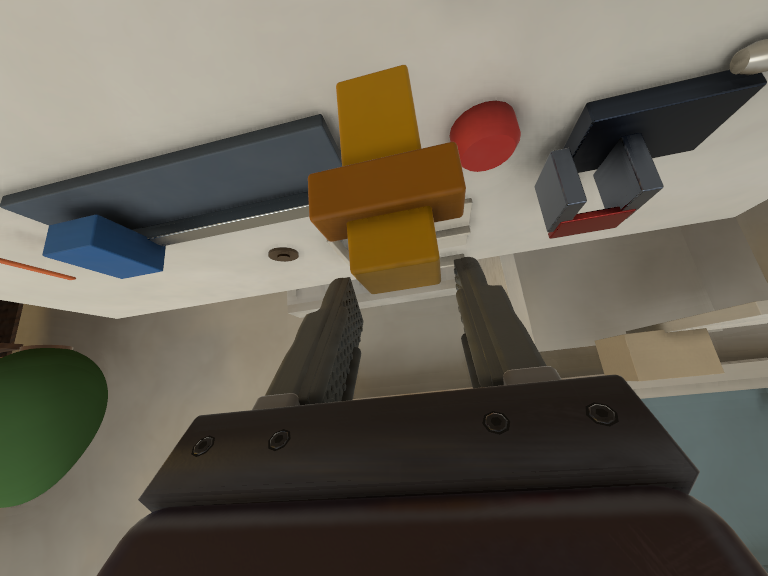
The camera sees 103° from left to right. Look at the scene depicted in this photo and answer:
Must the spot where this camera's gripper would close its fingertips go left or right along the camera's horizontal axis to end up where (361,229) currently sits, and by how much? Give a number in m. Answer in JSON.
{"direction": "left", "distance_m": 0.019}

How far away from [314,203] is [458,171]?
2.17 inches

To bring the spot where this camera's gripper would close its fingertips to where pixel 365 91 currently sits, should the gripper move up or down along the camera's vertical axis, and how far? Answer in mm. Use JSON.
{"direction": "up", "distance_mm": 90}

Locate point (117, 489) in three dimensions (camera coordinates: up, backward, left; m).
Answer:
(-1.229, -1.870, 1.625)

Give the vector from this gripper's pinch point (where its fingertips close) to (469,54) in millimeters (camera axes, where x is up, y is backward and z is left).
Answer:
(170, -67, -51)

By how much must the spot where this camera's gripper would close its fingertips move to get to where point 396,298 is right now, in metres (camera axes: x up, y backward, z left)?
(-0.047, -1.285, -0.048)

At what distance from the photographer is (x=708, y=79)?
255mm

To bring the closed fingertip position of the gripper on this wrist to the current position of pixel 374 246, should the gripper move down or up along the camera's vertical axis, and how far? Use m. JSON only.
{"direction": "up", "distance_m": 0.018}

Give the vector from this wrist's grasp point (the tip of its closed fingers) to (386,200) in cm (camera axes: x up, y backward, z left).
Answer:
(3.4, 4.0, 1.0)

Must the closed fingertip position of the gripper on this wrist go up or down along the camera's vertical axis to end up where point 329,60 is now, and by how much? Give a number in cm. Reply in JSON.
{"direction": "up", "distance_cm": 16.1}

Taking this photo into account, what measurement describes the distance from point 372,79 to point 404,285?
3.68 inches

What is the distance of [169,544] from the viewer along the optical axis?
0.049 m

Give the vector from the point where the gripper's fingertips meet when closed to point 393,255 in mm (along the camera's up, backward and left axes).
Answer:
(14, 40, 7)

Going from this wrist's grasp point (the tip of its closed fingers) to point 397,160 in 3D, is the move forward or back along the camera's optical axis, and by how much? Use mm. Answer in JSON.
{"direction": "back", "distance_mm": 37}

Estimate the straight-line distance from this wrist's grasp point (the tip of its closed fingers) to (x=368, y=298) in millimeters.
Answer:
1281

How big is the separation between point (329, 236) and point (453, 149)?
6.0 cm

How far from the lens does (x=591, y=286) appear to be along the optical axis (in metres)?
1.395

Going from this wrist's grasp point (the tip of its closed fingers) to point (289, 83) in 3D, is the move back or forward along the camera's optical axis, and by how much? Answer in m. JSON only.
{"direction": "forward", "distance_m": 0.074}

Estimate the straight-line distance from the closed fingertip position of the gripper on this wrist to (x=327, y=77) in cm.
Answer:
18.0

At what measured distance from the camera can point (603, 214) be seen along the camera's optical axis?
1.000ft
